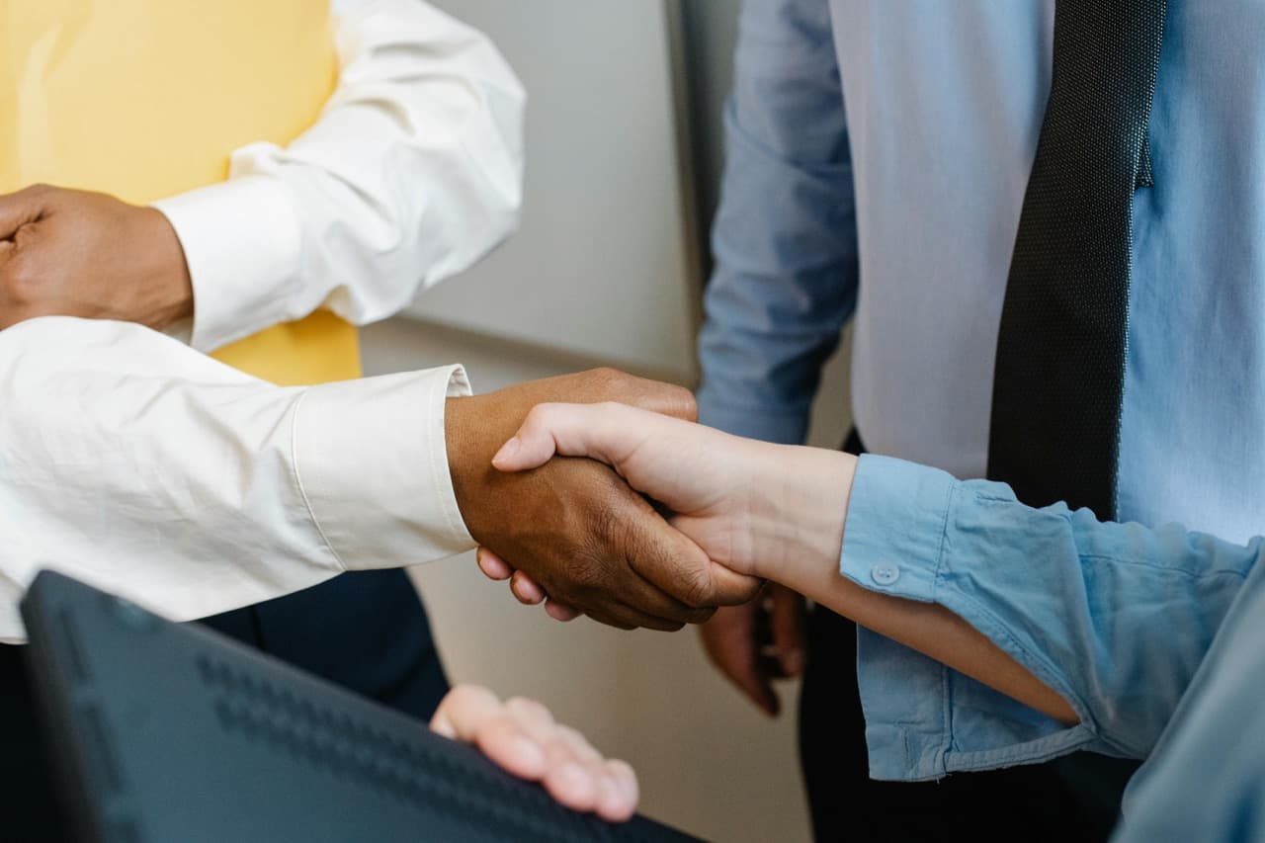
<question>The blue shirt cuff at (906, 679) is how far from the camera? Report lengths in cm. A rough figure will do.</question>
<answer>91cm.</answer>
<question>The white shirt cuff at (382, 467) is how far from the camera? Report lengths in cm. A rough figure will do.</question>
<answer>89cm.</answer>
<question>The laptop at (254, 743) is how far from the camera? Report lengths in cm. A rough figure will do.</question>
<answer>59cm.</answer>
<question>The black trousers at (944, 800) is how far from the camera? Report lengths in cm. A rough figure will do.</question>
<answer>112cm.</answer>
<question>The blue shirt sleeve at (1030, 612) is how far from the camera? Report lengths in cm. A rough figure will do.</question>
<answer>84cm.</answer>
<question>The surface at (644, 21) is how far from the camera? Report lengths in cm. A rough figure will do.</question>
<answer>132cm.</answer>
